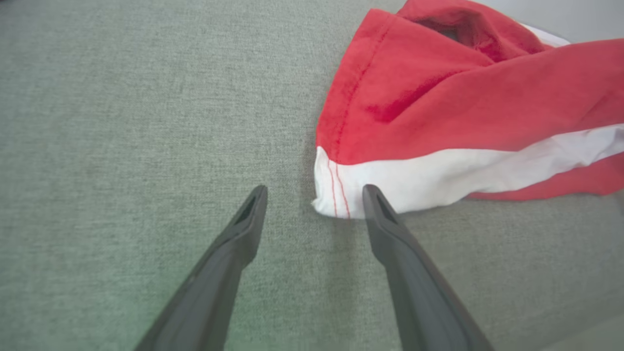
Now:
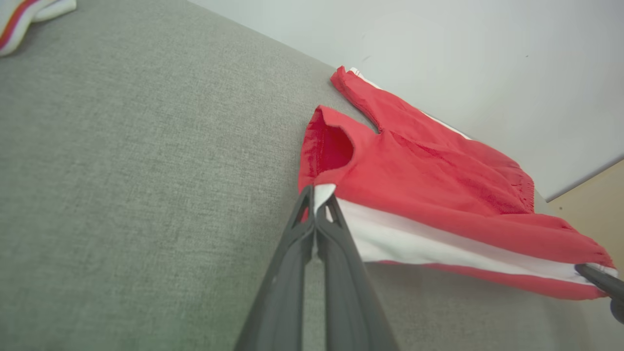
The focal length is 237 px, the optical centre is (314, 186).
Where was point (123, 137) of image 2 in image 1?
[123, 27]
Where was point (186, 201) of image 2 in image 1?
[186, 65]
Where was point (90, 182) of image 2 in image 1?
[102, 59]
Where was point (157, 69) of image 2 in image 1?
out of view
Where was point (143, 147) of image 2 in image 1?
[142, 32]
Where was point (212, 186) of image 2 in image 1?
[208, 53]
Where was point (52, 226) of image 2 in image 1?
[78, 90]
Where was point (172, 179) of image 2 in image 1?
[171, 51]
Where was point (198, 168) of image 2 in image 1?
[193, 42]
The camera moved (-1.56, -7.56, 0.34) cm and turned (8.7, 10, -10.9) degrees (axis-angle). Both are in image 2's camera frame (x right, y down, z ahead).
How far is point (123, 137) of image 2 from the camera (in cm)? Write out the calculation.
Match in image 1: (123, 27)
Lens distortion: too large to triangulate
Depth by eye ~ 13.4 cm
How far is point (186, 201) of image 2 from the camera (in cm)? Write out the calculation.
Match in image 1: (186, 65)
Lens distortion: small
With the camera's turn undone = (186, 65) rotated by (-8.7, -10, 10.9) degrees = (163, 71)
Disparity in y = 71 - 201 = -130 px
Pixels from centre = 71 - 186 = -115 px
Depth = (focal length * move down - pixels from centre * move ahead) / disparity = (237 * (-7.56) - (-115) * 0.34) / (-130) = (-1791.72 - (-39.1)) / (-130) = -1752.62 / (-130) = 13.5 cm
